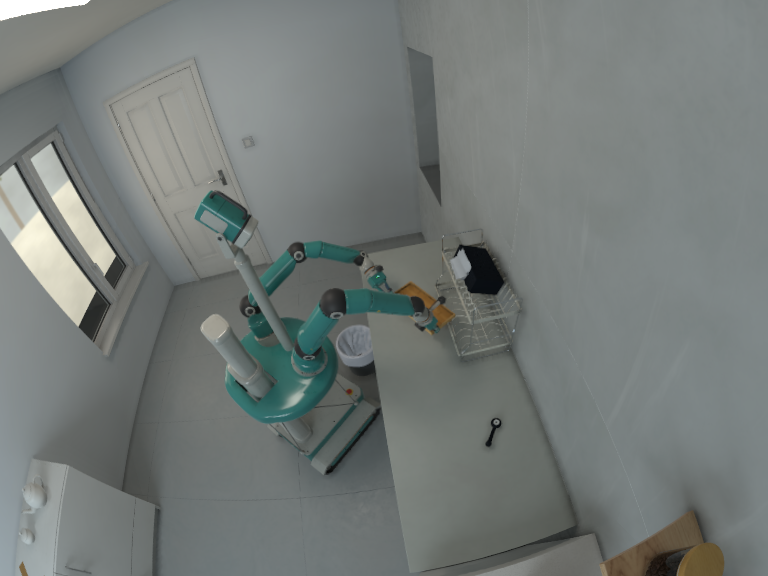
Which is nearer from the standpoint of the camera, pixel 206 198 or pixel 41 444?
pixel 206 198

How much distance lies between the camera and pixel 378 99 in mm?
2346

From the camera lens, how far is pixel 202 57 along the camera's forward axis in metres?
1.855

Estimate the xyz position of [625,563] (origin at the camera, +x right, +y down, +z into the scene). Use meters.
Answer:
(0.407, 0.464, 0.344)

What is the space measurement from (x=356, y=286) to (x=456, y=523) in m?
2.170

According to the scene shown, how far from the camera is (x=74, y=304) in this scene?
10.535 feet

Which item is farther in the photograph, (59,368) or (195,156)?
(195,156)

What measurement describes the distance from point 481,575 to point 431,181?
7.861 ft

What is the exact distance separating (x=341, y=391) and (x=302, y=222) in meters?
1.672

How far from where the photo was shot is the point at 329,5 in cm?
178.1

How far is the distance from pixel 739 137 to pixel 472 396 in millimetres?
1191

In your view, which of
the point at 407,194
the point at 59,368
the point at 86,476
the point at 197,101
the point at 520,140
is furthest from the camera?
the point at 407,194

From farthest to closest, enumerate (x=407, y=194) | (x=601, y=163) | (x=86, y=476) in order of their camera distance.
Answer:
(x=407, y=194), (x=86, y=476), (x=601, y=163)

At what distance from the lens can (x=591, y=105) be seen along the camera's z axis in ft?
1.802

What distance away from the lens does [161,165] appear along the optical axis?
7.768 feet

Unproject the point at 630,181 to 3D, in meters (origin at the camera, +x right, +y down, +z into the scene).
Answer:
(0.461, -0.199, 0.509)

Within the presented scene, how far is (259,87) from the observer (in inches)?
83.60

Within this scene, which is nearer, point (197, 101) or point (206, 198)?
point (206, 198)

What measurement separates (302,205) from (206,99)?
4.072 feet

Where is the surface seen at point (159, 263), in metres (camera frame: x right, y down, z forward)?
(-2.324, -0.254, 3.045)

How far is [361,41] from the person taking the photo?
2007 millimetres

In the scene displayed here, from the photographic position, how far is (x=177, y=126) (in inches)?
85.79

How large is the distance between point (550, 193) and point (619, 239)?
29.1 centimetres
